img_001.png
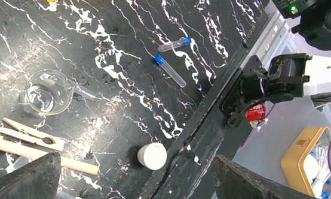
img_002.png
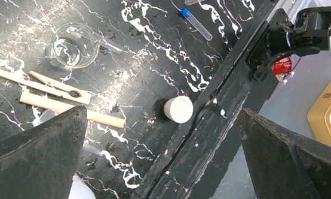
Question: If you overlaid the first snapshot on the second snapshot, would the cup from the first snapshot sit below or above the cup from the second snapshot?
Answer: Below.

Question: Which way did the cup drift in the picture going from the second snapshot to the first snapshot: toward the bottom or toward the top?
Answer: Toward the bottom.

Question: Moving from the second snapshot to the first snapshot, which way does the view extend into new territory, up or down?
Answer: Up.

